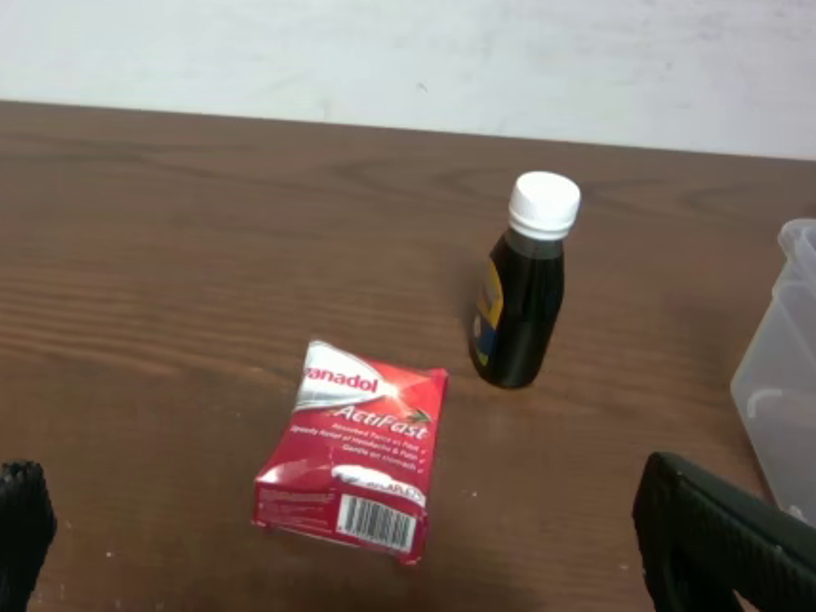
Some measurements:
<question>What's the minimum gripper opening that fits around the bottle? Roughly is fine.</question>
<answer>4 centimeters</answer>
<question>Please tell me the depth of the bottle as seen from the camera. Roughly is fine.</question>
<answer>29 centimeters</answer>
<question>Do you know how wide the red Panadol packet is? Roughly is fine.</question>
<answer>6 centimeters</answer>
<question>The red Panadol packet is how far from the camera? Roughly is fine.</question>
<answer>24 centimeters</answer>
